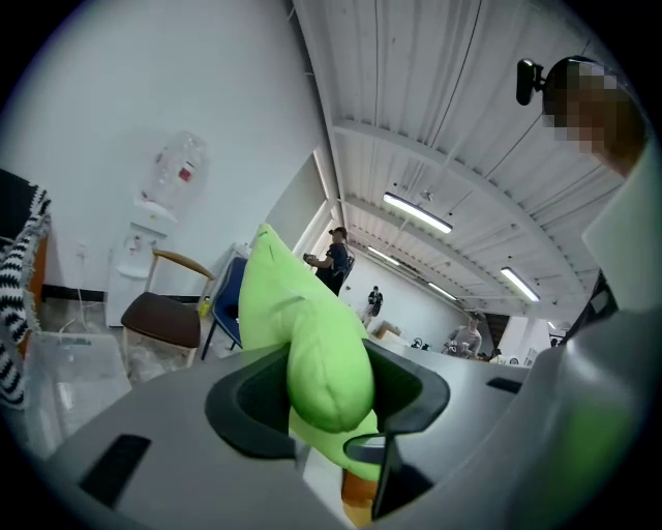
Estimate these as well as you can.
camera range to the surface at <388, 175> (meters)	2.18
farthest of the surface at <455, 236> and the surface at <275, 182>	surface at <455, 236>
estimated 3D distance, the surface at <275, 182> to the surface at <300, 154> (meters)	0.52
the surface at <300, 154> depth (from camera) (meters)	1.71
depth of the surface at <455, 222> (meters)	2.12
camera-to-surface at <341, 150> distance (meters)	2.11
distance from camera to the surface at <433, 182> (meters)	1.71
